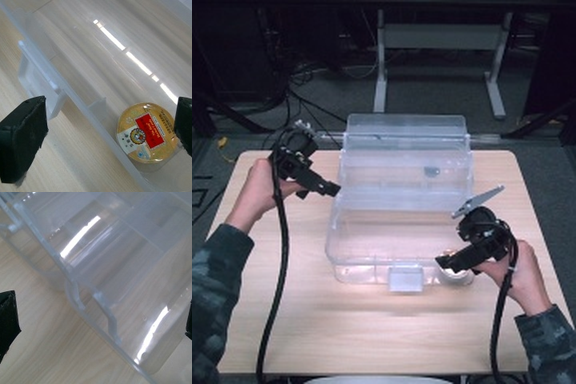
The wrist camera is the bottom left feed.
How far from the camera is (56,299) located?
29.5 cm

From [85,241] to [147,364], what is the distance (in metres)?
0.241

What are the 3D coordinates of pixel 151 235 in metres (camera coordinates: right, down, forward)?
(0.110, -0.104, 0.351)

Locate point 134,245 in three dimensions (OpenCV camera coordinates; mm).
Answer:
(75, -83, 341)

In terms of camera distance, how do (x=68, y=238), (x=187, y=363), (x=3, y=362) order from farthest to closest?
(x=68, y=238) > (x=187, y=363) > (x=3, y=362)

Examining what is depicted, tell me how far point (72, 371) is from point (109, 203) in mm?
330

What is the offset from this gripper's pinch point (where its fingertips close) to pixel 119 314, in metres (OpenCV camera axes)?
(0.036, 0.038, 0.183)

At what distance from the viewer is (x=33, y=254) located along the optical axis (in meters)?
0.316

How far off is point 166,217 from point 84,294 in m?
0.239

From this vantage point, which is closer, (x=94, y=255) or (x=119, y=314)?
(x=119, y=314)

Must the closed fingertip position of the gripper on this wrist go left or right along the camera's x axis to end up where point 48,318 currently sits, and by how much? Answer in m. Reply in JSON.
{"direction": "left", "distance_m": 0.082}

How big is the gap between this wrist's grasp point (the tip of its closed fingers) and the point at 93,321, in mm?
181

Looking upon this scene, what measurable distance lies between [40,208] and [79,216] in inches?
3.25

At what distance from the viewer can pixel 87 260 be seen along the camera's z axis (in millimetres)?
322

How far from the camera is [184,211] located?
1.233 feet

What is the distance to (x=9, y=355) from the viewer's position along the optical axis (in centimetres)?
26.2

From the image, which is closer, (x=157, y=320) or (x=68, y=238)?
(x=157, y=320)

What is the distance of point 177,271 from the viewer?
331mm

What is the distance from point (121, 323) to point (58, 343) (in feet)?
0.354

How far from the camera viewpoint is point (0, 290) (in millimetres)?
291

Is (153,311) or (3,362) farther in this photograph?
(153,311)

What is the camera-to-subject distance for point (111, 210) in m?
0.362

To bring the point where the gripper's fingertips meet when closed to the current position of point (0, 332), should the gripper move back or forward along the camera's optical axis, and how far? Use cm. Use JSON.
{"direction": "back", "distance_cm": 4.1}

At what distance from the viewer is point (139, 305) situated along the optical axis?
0.305 meters

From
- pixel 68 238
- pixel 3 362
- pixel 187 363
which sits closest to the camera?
pixel 3 362

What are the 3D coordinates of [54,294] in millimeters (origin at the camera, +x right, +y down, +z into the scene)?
(-72, 10, 298)

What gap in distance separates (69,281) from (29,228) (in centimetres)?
13.6
